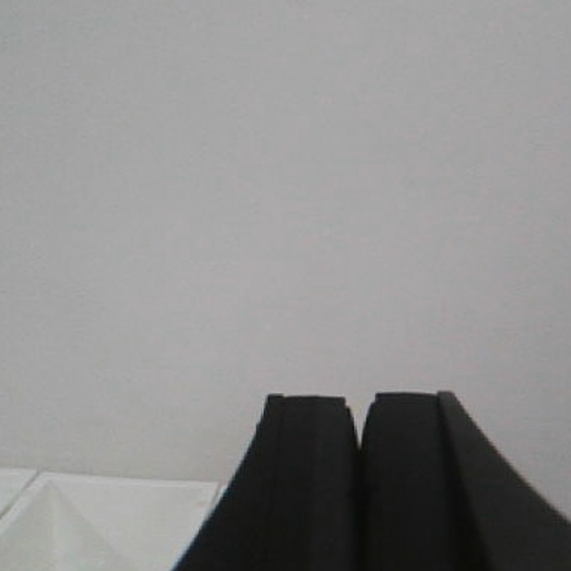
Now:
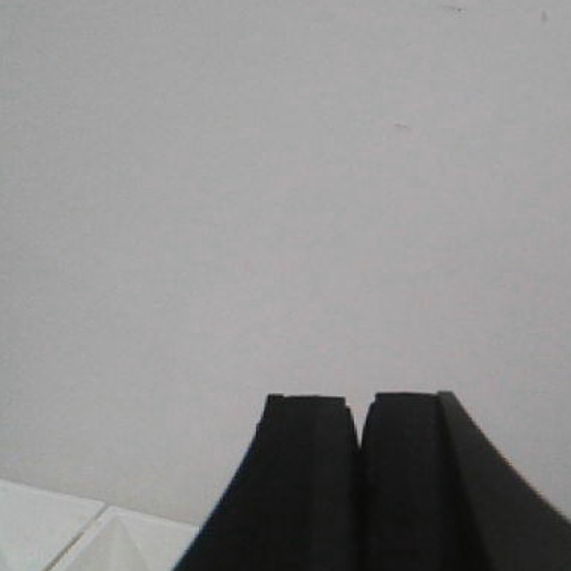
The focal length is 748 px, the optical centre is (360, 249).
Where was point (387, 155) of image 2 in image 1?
[287, 36]
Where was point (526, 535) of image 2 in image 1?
on the gripper
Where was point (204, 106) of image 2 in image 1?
[65, 7]
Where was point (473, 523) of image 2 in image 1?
on the gripper
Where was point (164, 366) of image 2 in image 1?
[77, 313]
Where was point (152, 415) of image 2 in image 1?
[74, 368]
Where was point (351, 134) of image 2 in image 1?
[241, 17]
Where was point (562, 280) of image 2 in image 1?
[502, 151]
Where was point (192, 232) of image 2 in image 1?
[79, 158]
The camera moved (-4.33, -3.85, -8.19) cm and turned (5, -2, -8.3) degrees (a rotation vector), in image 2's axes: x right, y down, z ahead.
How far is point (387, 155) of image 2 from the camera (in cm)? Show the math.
Match in image 1: (287, 36)
Lens distortion: small
Corrected for the turn = (287, 36) rotated by (-5, 2, 8.3) degrees = (341, 99)
Parallax in y = 99 - 155 = -56 px
Pixels from centre = 99 - 249 = -150 px
Depth = (focal length × move down - pixels from centre × move ahead) / parallax = (748 × (-3.85) - (-150) × (-8.19)) / (-56) = (-2879.8 - 1228.5) / (-56) = -4108.3 / (-56) = 73.4 cm
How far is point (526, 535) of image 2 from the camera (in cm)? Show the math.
Match in image 1: it moves with the camera, so can't triangulate
Depth ≈ 7.6 cm
